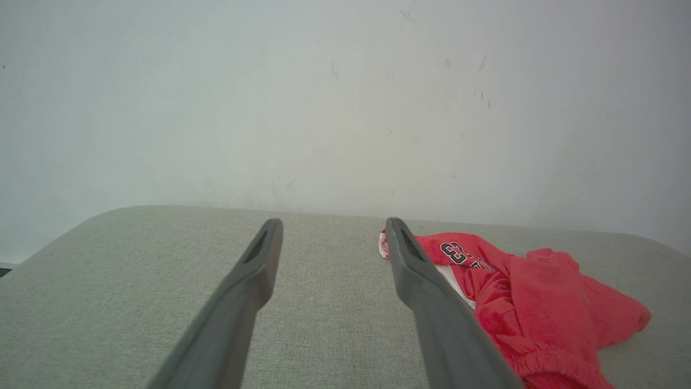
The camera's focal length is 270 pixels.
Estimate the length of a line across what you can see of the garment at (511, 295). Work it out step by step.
True span: about 19.5 cm
Edge pixels: (424, 236), (596, 352)
Span in pixels = sqrt((596 - 424)^2 + (352 - 236)^2) = 207 px
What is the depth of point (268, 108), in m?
0.517
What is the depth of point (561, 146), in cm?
54.4
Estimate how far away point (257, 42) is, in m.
0.465
